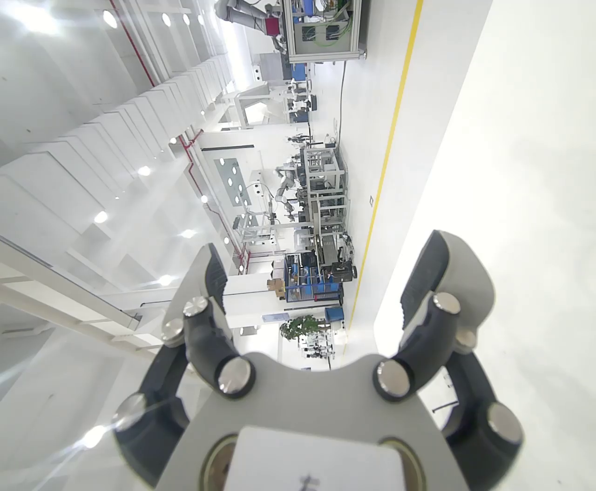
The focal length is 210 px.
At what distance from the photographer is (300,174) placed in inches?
167.02

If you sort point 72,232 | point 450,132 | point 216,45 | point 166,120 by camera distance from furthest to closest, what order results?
1. point 216,45
2. point 166,120
3. point 72,232
4. point 450,132

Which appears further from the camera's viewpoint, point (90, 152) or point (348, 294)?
point (348, 294)

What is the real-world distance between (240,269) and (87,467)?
455.0cm

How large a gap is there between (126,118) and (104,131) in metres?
0.476

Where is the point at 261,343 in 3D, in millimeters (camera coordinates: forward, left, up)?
(6790, 1781, -3744)

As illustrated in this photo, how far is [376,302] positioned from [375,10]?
3.434 m

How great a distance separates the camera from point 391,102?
2.004 m

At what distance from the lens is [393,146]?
6.818 feet

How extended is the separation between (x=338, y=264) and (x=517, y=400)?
13.892 ft

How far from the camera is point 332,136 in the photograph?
4903 millimetres

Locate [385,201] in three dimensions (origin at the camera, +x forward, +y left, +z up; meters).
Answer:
(2.425, -0.809, 0.335)

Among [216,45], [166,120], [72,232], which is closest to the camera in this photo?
[72,232]

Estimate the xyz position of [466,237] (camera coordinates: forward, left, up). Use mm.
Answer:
(297, -216, -12)

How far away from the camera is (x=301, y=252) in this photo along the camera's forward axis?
5066 mm

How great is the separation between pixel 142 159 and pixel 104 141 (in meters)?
0.575

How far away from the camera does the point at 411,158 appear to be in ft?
5.835

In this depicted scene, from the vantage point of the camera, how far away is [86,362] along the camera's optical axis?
3.713 metres

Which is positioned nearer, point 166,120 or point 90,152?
point 90,152

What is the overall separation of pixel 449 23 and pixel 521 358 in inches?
69.54

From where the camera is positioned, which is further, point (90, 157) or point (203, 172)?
point (203, 172)

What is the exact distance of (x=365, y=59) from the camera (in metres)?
2.526

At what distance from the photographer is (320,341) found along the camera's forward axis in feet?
20.946
